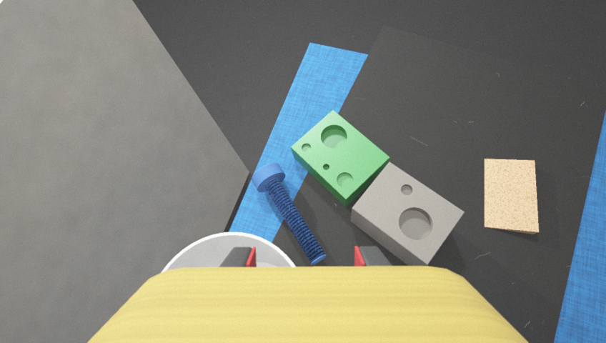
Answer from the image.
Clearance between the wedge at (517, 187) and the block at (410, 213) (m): 0.039 m
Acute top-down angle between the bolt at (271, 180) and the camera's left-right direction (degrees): 59°
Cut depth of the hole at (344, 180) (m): 0.004 m
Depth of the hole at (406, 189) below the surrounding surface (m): 0.005 m
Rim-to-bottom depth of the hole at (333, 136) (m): 0.011 m
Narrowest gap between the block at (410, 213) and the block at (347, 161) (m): 0.008 m
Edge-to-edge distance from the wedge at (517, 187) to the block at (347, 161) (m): 0.112 m
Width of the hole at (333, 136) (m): 0.031 m
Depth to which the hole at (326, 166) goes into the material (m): 0.008 m
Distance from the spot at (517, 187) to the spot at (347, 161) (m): 0.192 m
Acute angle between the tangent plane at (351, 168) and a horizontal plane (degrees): 1°
